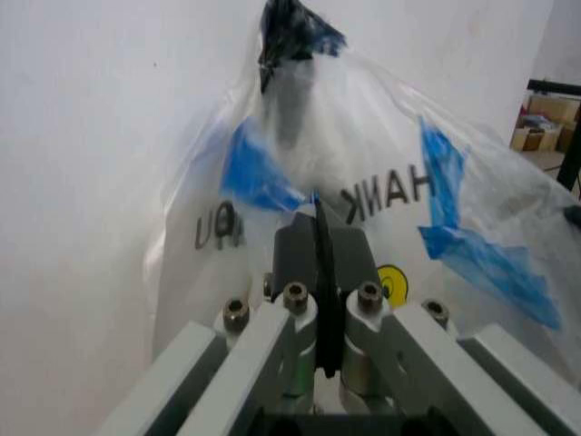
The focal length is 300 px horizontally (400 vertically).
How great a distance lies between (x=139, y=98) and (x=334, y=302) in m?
0.268

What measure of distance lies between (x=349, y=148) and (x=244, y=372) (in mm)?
302

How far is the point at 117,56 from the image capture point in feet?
0.862

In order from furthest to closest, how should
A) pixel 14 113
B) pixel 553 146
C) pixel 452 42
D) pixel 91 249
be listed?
pixel 553 146 → pixel 452 42 → pixel 91 249 → pixel 14 113

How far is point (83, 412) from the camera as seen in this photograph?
34.4cm

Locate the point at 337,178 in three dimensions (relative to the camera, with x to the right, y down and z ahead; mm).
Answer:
(56, -36, 349)

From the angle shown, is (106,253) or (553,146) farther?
(553,146)

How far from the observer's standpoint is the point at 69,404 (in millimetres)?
334

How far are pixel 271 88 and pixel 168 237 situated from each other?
0.155 meters

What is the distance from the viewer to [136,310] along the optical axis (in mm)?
337

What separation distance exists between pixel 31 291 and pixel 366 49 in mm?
419

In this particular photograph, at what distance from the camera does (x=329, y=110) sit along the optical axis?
1.116ft

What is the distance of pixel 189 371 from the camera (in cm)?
6.6

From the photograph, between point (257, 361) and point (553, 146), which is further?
point (553, 146)

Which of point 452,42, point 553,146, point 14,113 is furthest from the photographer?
point 553,146

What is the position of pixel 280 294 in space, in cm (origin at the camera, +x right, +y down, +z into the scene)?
(-0.3, 1.7, 8.8)

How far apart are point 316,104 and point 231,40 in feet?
0.339

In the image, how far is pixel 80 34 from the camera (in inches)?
9.72

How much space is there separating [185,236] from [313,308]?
242mm

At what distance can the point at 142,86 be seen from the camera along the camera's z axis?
0.278 meters

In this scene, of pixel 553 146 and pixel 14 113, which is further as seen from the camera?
pixel 553 146

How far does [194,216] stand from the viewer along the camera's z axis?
0.979 feet

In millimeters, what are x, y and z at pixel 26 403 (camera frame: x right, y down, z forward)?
(-283, 148, 314)
